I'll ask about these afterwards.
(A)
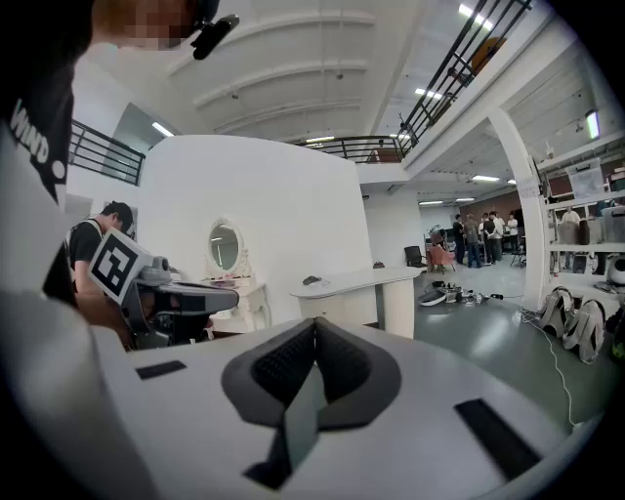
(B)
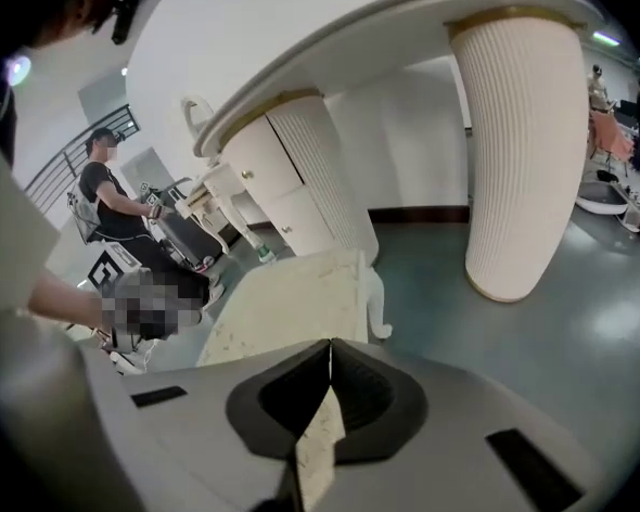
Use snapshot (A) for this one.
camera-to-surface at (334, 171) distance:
1.91 metres
